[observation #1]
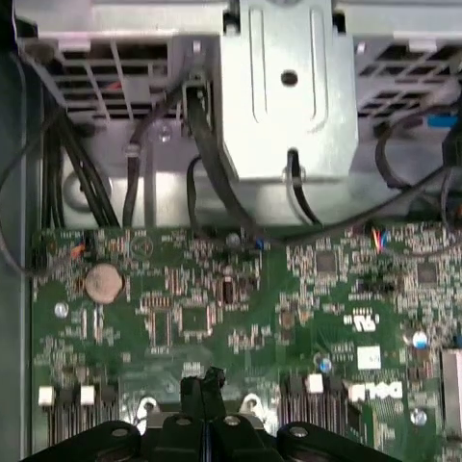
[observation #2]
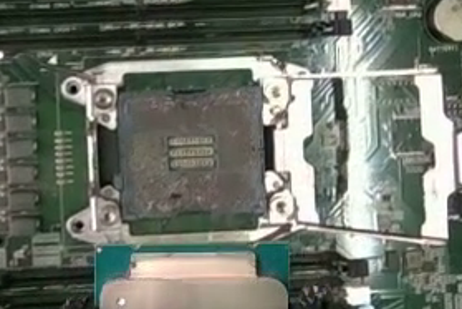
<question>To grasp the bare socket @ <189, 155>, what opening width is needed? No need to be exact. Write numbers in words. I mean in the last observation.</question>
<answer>two inches</answer>
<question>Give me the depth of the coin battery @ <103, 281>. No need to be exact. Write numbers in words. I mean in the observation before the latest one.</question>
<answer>eight inches</answer>
